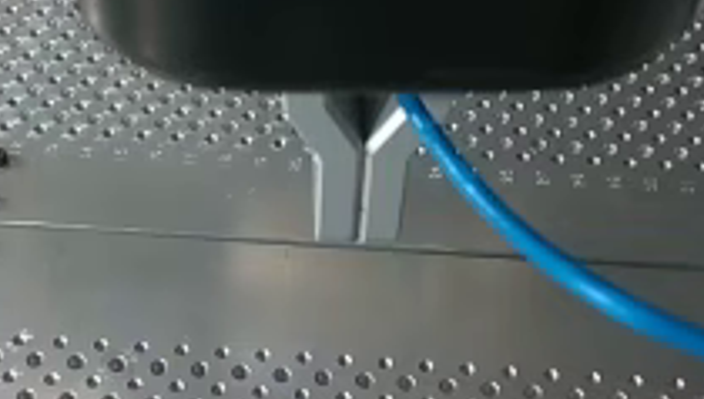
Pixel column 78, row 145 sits 57 centimeters from the camera.
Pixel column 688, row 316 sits 53 centimeters from the camera.
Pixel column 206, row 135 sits 58 centimeters from the camera.
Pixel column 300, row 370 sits 50 centimeters from the camera.
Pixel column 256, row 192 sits 56 centimeters from the camera.
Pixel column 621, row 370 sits 51 centimeters from the camera.
